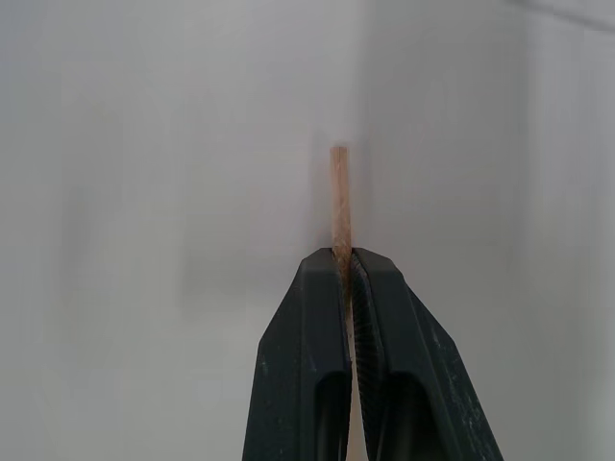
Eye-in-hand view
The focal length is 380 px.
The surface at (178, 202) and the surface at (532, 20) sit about 13 cm from each other.
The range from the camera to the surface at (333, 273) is 8 cm.
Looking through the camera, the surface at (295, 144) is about 11 cm away.
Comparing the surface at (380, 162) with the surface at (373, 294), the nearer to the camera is the surface at (373, 294).
